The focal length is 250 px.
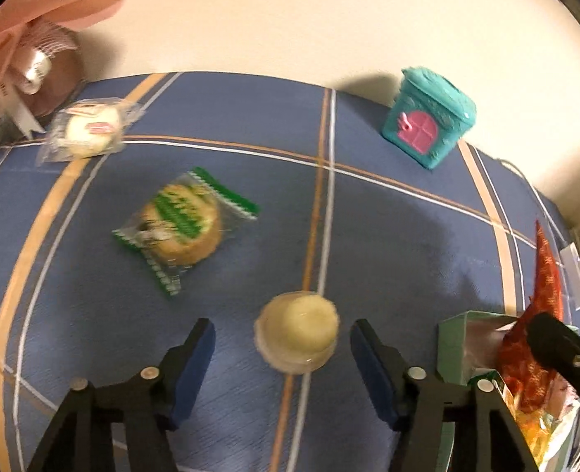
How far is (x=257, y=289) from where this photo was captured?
0.466 feet

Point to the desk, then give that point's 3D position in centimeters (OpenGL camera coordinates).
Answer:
[385,238], at (6.9, -0.1, -17.5)

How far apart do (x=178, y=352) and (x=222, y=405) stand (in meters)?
0.050

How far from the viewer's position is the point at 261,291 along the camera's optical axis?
142 mm

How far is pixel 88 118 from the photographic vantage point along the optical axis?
145mm

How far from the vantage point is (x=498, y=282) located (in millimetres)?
178

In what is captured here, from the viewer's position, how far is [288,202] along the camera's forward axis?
0.175 m

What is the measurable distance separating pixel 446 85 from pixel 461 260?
166 millimetres

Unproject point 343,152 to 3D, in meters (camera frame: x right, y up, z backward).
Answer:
(0.047, 0.074, -0.213)

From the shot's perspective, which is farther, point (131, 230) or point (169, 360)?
point (131, 230)

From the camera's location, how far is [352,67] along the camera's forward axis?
0.254 meters

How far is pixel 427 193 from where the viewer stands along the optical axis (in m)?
0.211

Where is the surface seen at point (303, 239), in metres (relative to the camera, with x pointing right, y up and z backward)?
(0.009, -0.002, -0.163)

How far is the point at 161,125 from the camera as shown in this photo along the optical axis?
0.200 m

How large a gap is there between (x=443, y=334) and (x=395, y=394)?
0.106 metres

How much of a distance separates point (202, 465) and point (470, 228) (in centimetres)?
28.2

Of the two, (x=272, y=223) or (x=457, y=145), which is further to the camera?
(x=457, y=145)
